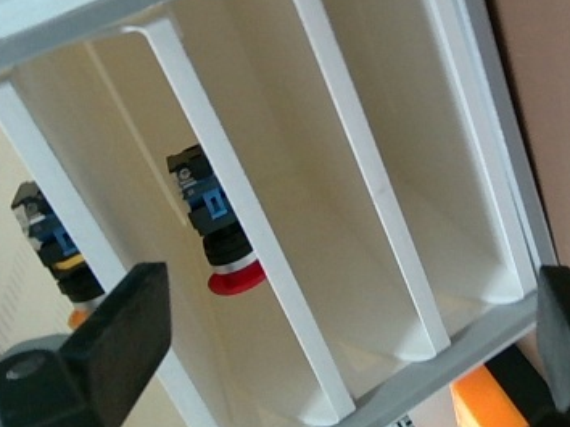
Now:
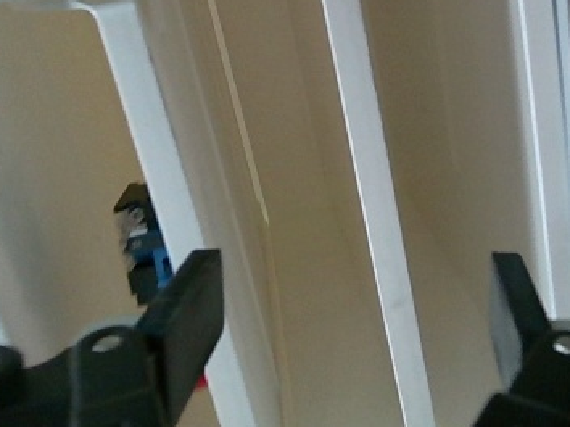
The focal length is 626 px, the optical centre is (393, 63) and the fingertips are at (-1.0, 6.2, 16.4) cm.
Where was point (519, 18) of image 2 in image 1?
out of view
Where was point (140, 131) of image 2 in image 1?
[190, 107]
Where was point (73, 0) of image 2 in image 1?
[125, 26]
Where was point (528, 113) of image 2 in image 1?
[448, 61]
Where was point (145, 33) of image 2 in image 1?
[180, 38]
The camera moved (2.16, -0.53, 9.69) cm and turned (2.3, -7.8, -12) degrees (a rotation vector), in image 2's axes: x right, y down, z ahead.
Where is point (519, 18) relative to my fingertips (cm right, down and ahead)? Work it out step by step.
In image 1: out of view, so can't triangulate
Estimated depth ≈ 22.3 cm
Right of the camera = (x - centre x) × depth / focal length = (519 - 393) × 22.3 / 626 = 4.5 cm
Down from the camera = (y - centre y) × depth / focal length = (18 - 63) × 22.3 / 626 = -1.6 cm
From the fingertips = (right, down, depth) - fingertips = (4.5, -1.6, 22.3) - (-1.0, 6.2, 16.4) = (5.5, -7.8, 5.9) cm
Would the fingertips close on that exact spot? no
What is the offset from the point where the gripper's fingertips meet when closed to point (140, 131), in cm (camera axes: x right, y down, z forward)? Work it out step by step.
In image 1: (190, 107)
Lens distortion: small
Corrected for the turn = (190, 107) rotated by (-2.3, 7.8, 12) degrees = (273, 97)
Shift in x = 273 - 140 = 133 px
Pixels from centre = 273 - 393 = -120 px
Depth = (focal length × move right - pixels from centre × move ahead) / shift = (626 × 2.16 - (-120) × 9.69) / 133 = (1352.16 - (-1162.8)) / 133 = 2514.96 / 133 = 18.9 cm
Right of the camera = (x - centre x) × depth / focal length = (140 - 393) × 18.9 / 626 = -7.6 cm
Down from the camera = (y - centre y) × depth / focal length = (131 - 63) × 18.9 / 626 = 2.1 cm
From the fingertips = (right, down, depth) - fingertips = (-7.6, 2.1, 18.9) - (-1.0, 6.2, 16.4) = (-6.6, -4.1, 2.5) cm
Would the fingertips close on that exact spot? no
